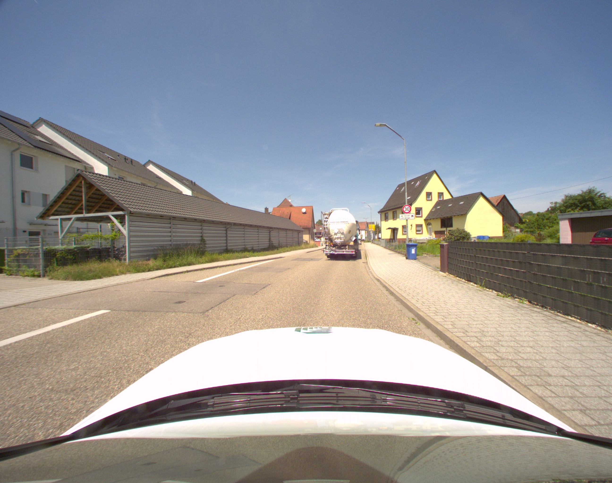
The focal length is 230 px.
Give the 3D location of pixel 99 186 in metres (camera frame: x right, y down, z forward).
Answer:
(-10.23, -2.59, 11.10)

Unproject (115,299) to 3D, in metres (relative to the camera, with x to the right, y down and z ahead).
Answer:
(-5.17, 1.55, 6.09)

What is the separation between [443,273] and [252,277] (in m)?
7.50

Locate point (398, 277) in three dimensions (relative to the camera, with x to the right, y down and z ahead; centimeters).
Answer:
(342, 141, 884)

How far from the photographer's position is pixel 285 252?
26210 millimetres

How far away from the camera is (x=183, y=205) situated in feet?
50.8

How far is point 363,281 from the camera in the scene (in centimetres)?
856

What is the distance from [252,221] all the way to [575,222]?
26.6 m

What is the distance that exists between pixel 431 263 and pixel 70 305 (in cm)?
1434

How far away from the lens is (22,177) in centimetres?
1636

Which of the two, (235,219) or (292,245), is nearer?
(235,219)

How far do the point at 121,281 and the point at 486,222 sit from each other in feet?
128

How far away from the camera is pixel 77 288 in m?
7.25

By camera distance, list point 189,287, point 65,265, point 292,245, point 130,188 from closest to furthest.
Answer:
1. point 189,287
2. point 65,265
3. point 130,188
4. point 292,245

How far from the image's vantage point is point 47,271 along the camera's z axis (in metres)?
8.62

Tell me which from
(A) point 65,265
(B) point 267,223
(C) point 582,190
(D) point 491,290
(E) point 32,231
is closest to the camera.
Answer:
(D) point 491,290

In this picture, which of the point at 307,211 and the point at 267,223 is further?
the point at 307,211

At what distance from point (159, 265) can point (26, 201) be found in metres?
15.1

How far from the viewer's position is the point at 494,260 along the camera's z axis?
19.3ft

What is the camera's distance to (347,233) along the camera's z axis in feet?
54.3

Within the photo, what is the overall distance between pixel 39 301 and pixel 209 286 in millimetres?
3922

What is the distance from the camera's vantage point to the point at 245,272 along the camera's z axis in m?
11.1
